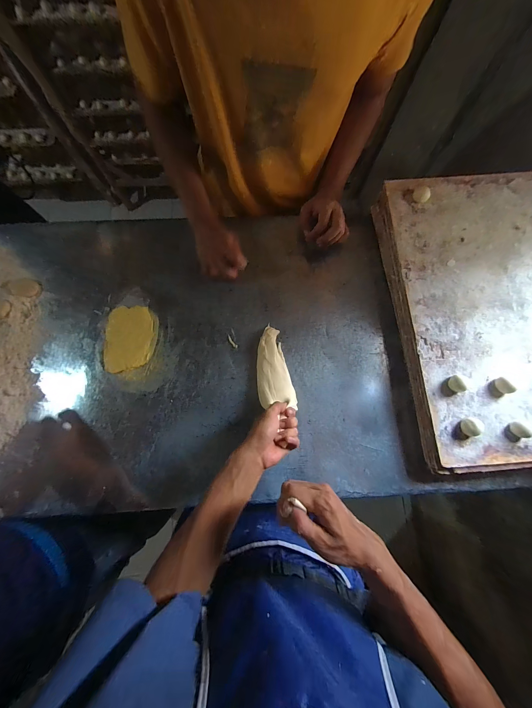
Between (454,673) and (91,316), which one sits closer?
(454,673)

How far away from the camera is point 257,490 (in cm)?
46.1

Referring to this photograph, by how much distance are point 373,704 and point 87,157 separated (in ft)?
6.674

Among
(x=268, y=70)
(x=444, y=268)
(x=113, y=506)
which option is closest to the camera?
(x=268, y=70)

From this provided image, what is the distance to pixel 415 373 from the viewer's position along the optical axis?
0.491 m

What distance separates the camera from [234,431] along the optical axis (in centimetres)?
49.3

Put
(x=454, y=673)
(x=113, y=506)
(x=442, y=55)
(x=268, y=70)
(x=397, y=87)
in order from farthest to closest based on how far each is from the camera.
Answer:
(x=397, y=87) → (x=442, y=55) → (x=113, y=506) → (x=268, y=70) → (x=454, y=673)

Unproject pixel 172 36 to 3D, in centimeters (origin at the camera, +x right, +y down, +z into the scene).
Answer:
(-12.9, -44.1, 34.4)

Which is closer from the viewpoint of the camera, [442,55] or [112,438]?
[112,438]

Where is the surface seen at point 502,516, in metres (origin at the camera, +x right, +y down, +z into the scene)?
(0.814, 0.559, 0.854)

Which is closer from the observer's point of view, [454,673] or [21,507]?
[454,673]

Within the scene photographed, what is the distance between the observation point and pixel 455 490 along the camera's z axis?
0.480m

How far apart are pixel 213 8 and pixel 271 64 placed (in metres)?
0.091

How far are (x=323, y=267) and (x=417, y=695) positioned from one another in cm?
62.8

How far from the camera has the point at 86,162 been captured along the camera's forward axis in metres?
1.367

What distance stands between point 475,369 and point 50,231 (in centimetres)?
101.5

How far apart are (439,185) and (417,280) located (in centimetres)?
25.0

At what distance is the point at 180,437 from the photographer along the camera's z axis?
49.2cm

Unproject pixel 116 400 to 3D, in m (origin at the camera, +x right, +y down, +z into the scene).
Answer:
(-0.303, 0.093, 0.501)

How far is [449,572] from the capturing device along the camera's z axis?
1.086m

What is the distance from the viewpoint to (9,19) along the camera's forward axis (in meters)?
0.895

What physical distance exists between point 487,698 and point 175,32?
2.875ft

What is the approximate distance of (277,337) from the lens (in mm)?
539
